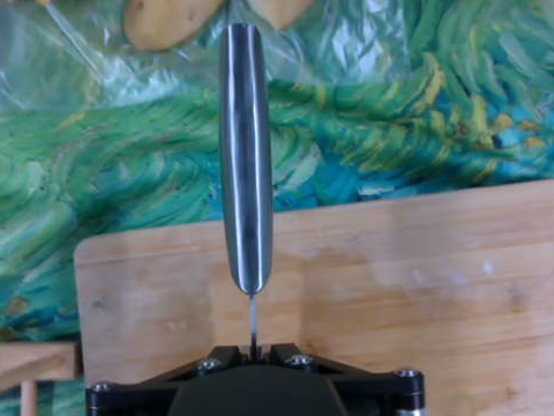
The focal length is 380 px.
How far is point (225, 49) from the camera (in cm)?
14.9
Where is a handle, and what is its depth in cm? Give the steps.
Pixel: (244, 94)
Edges: (238, 24), (252, 295)
Size in the image = sqrt((252 - 238)^2 + (295 - 24)^2) = 271 px
Real size ≈ 10.9 cm
Distance from the camera = focal length * real size / size in the image = 380 * 10.9 / 271 = 15.3 cm
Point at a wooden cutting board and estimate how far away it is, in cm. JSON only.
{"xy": [458, 284], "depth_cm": 25.6}
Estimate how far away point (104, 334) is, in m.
0.242
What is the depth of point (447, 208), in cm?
25.7
